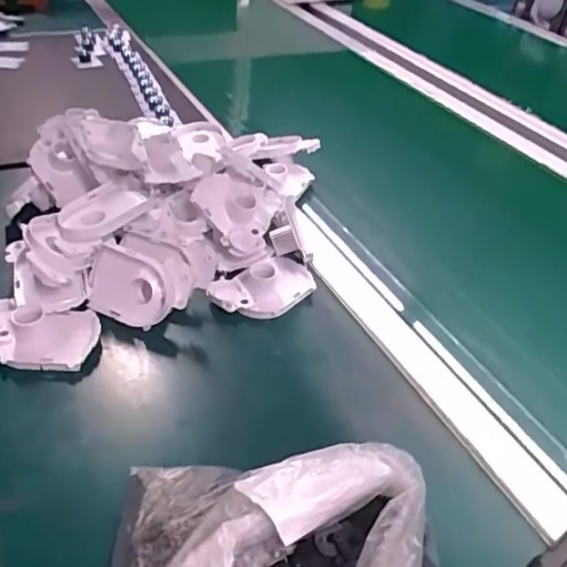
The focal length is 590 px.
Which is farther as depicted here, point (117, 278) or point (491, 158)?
point (491, 158)

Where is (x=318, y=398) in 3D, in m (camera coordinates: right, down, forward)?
(0.029, 0.094, 0.483)

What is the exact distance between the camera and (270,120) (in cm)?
123.9

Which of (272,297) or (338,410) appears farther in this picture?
(272,297)

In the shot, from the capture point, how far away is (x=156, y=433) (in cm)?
45.5

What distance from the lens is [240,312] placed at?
55.7 centimetres

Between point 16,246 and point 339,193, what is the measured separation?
2.855ft

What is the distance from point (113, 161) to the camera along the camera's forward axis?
0.588 m

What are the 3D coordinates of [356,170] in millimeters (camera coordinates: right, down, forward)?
(160, -249, 1307)

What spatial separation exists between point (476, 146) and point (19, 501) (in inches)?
43.90

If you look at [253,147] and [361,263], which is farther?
[253,147]

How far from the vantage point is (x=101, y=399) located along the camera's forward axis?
1.560 feet

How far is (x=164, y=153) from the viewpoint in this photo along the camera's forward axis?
2.135 ft

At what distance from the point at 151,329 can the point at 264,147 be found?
317 mm

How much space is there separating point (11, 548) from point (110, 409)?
0.122m

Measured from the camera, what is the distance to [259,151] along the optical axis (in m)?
0.742

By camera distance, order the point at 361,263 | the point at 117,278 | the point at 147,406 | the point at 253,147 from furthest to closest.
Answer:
the point at 253,147, the point at 361,263, the point at 117,278, the point at 147,406

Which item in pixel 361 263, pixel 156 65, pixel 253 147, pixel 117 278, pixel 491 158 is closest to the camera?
pixel 117 278

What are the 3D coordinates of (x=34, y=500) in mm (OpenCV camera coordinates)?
(-172, 149, 399)

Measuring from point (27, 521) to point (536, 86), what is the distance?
1.436 m

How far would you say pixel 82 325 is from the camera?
1.694ft

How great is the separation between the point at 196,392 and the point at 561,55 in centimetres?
115.2

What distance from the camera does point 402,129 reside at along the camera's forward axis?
4.048 feet
